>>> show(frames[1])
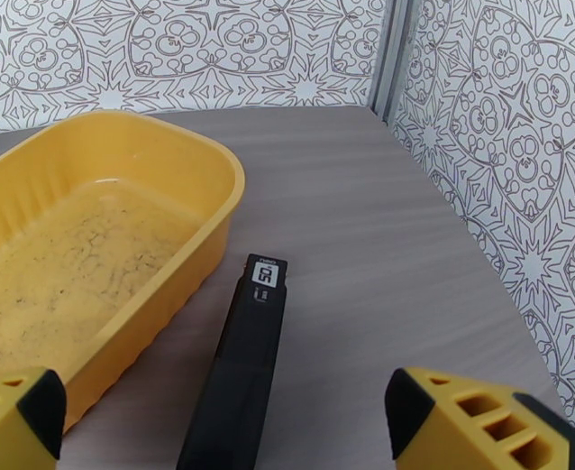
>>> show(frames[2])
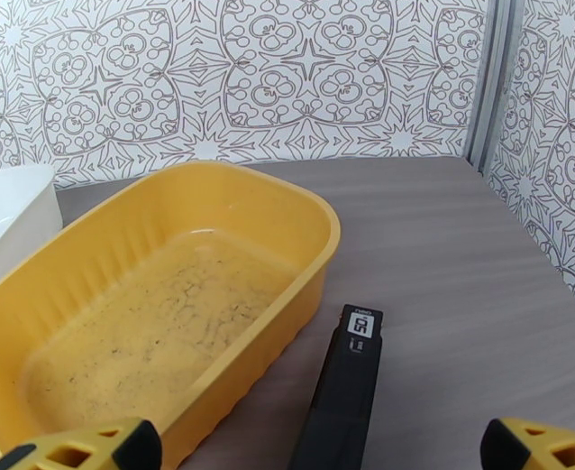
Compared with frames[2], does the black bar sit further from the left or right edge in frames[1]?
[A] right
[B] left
A

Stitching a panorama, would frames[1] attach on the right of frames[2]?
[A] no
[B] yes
B

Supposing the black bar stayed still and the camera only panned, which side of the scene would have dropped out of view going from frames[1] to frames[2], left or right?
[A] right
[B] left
A

